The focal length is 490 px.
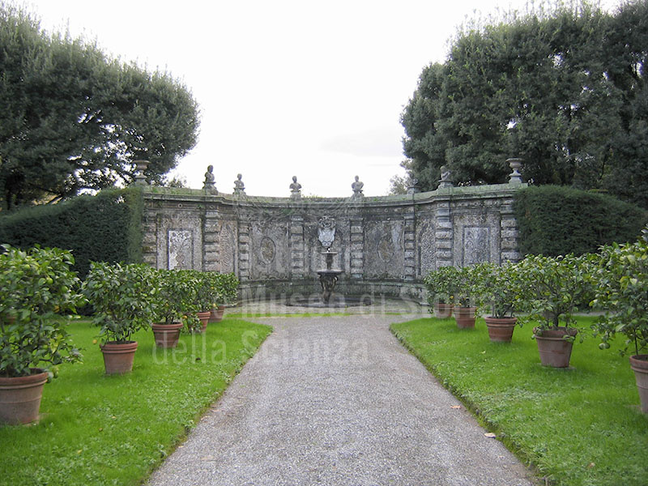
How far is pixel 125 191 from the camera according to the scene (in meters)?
16.2

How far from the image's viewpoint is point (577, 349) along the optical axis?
8.77 metres

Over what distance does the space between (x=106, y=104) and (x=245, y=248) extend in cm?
831

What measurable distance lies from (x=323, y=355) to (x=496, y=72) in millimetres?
15335

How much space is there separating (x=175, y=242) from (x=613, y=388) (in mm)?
14127

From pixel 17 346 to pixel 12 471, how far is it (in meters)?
1.45

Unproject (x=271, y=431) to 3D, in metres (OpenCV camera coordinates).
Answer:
(-0.59, 2.14, 5.61)

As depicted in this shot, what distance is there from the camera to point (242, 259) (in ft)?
64.5

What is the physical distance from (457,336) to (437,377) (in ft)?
9.24

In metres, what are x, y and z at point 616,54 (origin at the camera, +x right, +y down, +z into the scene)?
(11.50, -7.39, 19.42)

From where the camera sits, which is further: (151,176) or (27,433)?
(151,176)

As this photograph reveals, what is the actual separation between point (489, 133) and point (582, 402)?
16.8 meters

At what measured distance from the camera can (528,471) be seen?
455 cm

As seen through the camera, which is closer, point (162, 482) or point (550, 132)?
point (162, 482)

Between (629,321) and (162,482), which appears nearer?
(162,482)

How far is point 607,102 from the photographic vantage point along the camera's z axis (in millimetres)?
18578

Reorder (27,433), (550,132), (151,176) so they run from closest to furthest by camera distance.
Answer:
1. (27,433)
2. (550,132)
3. (151,176)

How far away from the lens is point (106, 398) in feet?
20.5

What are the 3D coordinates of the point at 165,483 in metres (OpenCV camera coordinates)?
(-1.38, 2.11, 4.32)

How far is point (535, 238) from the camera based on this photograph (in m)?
15.4

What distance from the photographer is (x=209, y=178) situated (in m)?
18.2

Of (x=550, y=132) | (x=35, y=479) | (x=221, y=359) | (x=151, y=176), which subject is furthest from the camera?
(x=151, y=176)

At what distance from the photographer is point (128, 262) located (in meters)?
15.6
